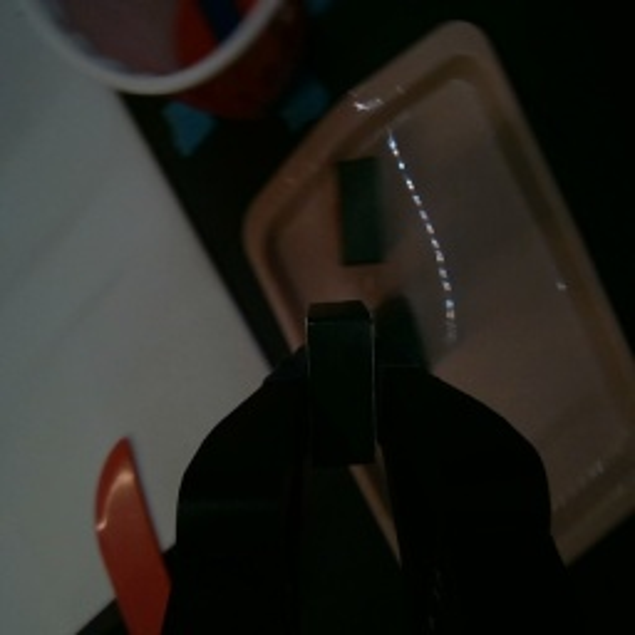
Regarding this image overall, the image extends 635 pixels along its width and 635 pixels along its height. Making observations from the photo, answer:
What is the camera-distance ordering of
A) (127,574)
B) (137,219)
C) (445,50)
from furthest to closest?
1. (127,574)
2. (137,219)
3. (445,50)

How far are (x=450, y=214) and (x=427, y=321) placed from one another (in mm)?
44

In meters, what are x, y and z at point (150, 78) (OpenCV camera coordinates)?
(-0.049, -0.052, 0.110)

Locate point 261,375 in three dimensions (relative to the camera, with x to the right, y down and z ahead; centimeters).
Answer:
(-3.4, 2.5, 22.4)

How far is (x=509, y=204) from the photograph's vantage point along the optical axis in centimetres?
20.2

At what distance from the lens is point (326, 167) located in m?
0.204

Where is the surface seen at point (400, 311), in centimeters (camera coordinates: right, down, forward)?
(4.4, -0.3, 21.3)

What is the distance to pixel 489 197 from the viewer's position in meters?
0.203

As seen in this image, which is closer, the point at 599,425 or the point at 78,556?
the point at 599,425

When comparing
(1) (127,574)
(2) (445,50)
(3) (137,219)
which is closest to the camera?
(2) (445,50)

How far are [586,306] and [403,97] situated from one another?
12.4cm

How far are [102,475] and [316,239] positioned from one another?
17.2 cm

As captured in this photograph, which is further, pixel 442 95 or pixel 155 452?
pixel 155 452

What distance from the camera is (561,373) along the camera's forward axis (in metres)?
0.207

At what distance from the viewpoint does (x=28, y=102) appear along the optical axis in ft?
0.728

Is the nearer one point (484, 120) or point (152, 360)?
point (484, 120)

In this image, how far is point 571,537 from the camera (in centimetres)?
21.0

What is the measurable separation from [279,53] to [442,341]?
135 millimetres

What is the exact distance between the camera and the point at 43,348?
23.5 centimetres

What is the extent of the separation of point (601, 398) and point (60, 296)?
311mm

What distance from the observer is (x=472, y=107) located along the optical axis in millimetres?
200

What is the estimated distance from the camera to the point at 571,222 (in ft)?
0.630

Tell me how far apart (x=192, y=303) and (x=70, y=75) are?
11.9cm
